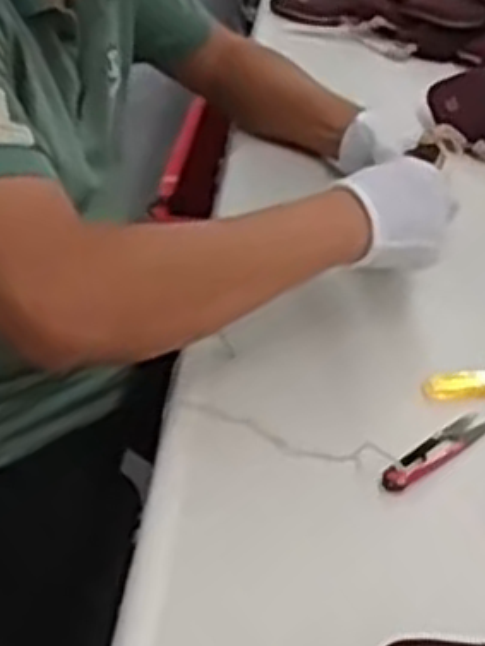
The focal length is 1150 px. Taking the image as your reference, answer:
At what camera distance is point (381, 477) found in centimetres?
73.3

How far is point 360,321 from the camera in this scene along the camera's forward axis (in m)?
0.868

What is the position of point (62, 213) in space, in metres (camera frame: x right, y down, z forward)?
(-0.110, -0.068, 0.725)

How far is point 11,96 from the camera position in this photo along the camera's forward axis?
30.80 inches

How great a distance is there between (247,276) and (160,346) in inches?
2.88

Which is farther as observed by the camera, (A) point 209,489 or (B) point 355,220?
(B) point 355,220

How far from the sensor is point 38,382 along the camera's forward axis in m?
1.059

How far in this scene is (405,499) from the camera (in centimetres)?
72.2

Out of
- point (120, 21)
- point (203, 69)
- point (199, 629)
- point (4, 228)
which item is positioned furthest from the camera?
point (203, 69)

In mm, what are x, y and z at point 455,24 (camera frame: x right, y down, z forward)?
(266, -376, 1408)

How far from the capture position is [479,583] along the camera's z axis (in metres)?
0.663

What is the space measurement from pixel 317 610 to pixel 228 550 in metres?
0.069

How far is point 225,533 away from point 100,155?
485 millimetres

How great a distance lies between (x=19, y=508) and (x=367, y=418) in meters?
0.501

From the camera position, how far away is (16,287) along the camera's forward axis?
720 millimetres

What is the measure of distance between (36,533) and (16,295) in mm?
485

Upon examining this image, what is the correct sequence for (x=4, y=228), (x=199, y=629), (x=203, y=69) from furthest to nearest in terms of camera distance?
1. (x=203, y=69)
2. (x=4, y=228)
3. (x=199, y=629)

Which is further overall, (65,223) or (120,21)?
(120,21)

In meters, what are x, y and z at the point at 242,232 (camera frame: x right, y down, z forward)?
(0.000, -0.061, 0.767)

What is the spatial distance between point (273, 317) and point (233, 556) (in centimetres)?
23.0

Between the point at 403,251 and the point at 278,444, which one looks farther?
the point at 403,251

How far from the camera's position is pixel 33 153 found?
0.757 metres

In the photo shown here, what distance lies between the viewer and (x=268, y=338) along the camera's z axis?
856mm
